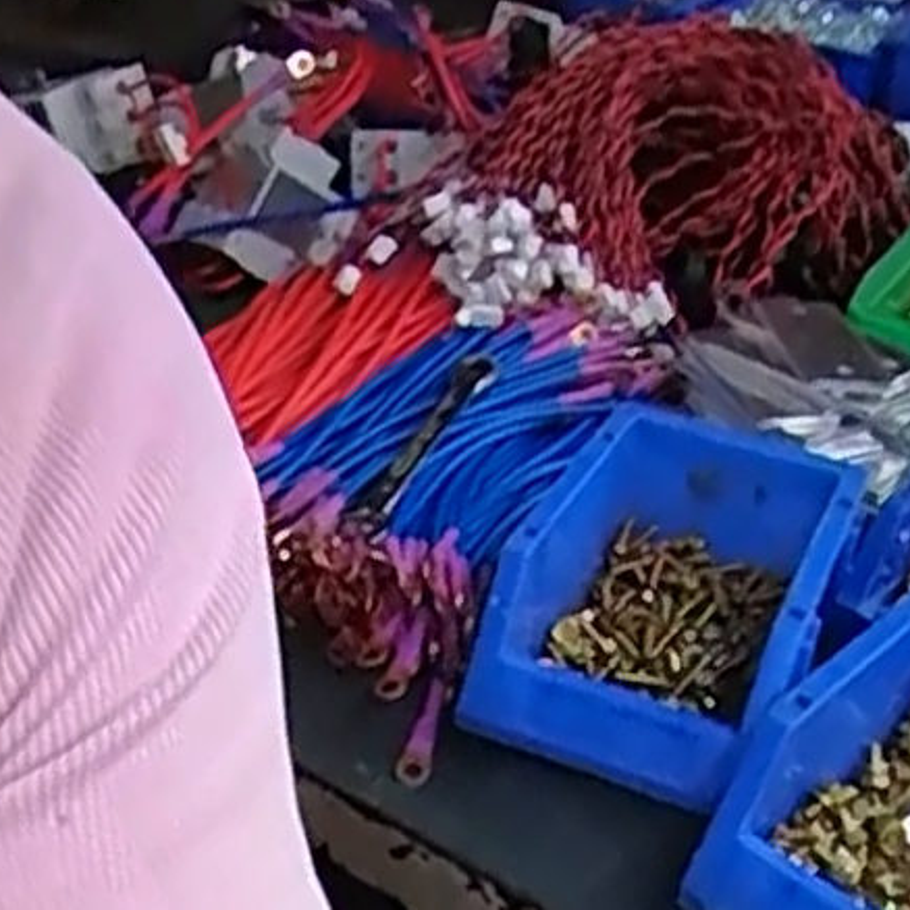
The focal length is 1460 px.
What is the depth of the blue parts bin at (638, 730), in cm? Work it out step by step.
Endpoints: (715, 424), (595, 775)
True size ≈ 14.0 cm
Size in the image = √((715 - 595)² + (775 - 424)²) = 371 px
Depth = focal length × true size / size in the image = 1460 × 14.0 / 371 = 55.1 cm
